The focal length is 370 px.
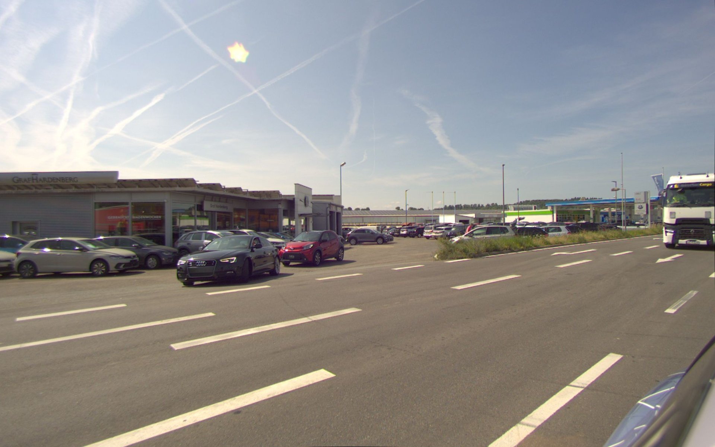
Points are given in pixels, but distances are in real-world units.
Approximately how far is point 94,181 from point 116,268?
727 cm

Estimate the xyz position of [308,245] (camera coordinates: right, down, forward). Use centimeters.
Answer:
(-192, 109, 1603)

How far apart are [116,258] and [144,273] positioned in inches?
43.7

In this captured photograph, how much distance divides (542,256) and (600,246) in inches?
312

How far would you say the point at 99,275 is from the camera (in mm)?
13939

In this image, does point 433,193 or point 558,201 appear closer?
point 433,193

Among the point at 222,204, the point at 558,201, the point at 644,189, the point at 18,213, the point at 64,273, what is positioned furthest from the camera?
the point at 558,201

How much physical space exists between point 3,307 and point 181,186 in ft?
49.9

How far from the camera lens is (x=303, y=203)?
30.0 metres

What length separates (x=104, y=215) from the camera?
19426mm

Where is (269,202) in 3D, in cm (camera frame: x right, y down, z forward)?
(-630, -124, 2788)

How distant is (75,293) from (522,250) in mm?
17524

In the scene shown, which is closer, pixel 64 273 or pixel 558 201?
pixel 64 273

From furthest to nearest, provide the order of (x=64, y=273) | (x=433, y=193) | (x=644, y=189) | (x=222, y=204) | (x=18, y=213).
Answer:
(x=433, y=193) → (x=644, y=189) → (x=222, y=204) → (x=18, y=213) → (x=64, y=273)

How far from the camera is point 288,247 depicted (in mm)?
15910

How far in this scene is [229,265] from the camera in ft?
30.9

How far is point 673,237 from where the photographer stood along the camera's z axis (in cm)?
1949

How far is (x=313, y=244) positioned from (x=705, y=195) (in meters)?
21.4

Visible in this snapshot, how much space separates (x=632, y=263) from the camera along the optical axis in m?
12.9

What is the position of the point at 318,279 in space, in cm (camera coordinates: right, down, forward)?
(-90, 152, 962)

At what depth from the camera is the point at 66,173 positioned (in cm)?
1870

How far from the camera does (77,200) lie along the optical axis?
18292 millimetres

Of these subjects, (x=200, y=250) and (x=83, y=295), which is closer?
(x=83, y=295)
